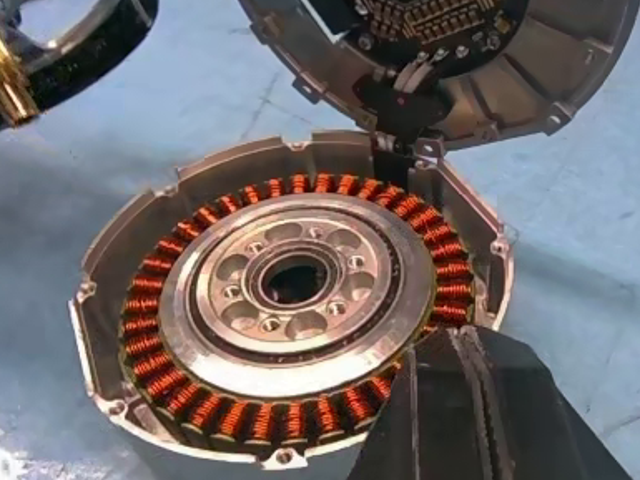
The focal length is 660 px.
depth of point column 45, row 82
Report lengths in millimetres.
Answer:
178 mm.
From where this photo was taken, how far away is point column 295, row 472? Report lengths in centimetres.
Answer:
Approximately 12 cm.
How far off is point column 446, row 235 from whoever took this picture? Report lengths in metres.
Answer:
About 0.15 m.
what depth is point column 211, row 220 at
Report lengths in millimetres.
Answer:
Close to 170 mm.
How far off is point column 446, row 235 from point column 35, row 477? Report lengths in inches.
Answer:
My estimate is 4 in.
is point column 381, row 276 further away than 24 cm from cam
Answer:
no
